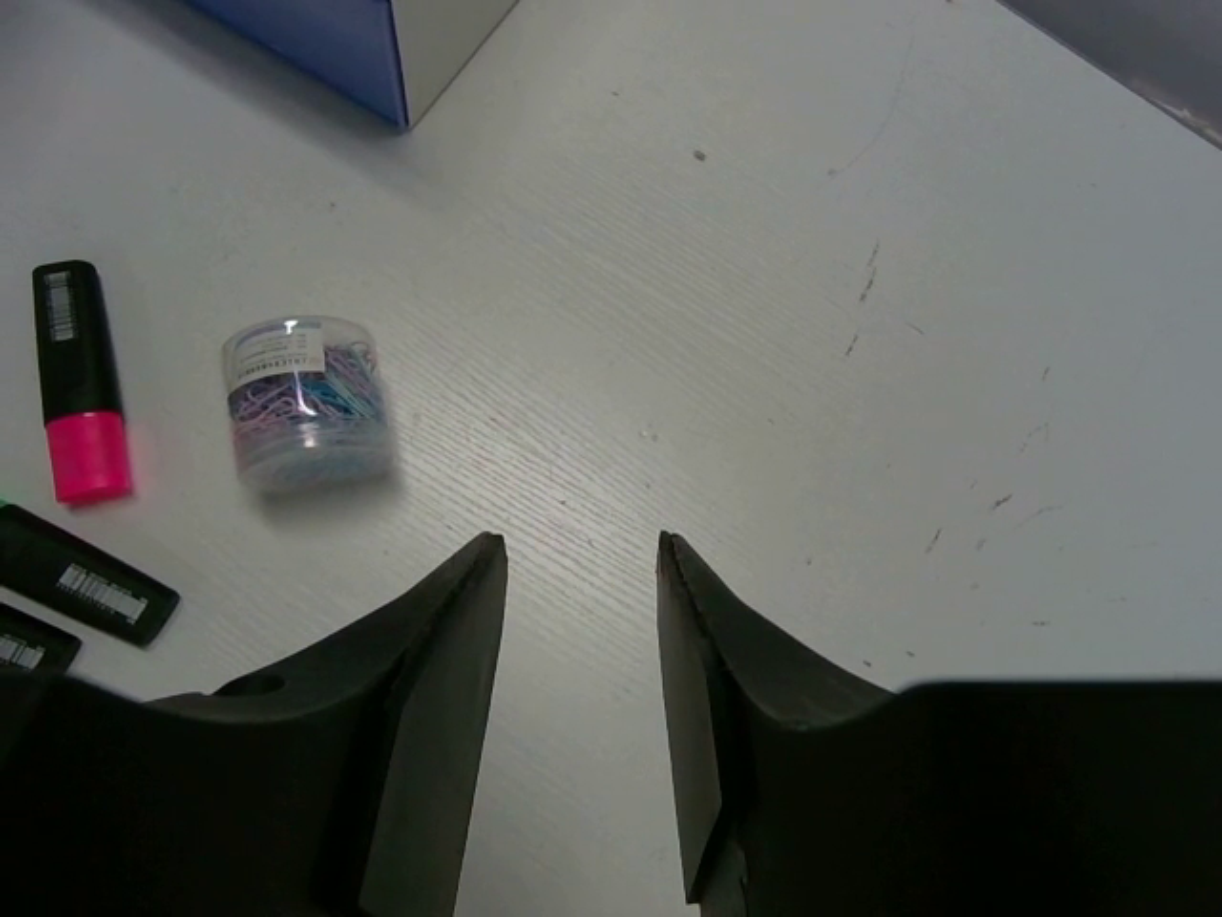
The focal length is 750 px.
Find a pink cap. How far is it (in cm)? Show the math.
Pixel: (90, 467)
Edges: (83, 413), (95, 500)
Span in pixels = √((95 - 83)² + (500 - 413)²) = 88 px
True span ≈ 3.5 cm
Depth = focal length · true span / span in pixels = 750 · 3.5 / 88 = 29.8 cm
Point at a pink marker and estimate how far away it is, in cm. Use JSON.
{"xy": [83, 409], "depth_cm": 29.7}
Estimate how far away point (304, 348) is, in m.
0.28
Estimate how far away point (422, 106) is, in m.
0.37
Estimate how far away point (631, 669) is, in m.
0.32
